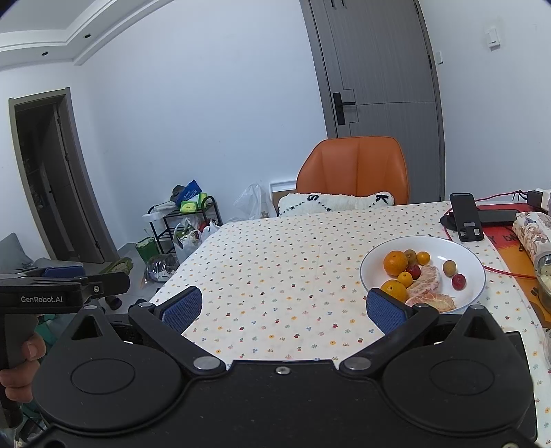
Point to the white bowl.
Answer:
(475,261)

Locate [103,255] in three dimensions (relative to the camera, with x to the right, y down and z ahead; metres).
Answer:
(-2.114, 0.321, 2.489)

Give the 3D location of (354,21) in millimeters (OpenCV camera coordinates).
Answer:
(500, -1449, 1328)

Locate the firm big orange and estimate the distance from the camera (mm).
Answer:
[394, 262], 389 mm

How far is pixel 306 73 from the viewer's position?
1.588 metres

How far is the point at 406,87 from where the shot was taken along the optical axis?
4.824ft

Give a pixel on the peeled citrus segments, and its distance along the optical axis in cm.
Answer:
(425,279), 35.1 cm

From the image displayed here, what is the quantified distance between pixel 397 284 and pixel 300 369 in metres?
0.322

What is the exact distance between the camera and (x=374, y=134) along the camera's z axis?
1.676m

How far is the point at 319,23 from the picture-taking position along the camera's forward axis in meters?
1.382

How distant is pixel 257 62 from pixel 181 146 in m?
0.940

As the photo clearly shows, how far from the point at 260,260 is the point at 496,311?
0.467 m

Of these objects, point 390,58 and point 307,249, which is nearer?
point 307,249

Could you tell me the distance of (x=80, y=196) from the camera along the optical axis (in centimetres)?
218.4

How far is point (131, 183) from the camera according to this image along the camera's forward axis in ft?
7.400

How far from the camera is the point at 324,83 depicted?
5.201 feet

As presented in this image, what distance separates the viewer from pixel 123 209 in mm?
2412

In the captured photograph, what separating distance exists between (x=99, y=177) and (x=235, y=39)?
1.999m

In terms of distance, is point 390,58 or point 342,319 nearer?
point 342,319

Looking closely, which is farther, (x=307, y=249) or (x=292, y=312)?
(x=307, y=249)
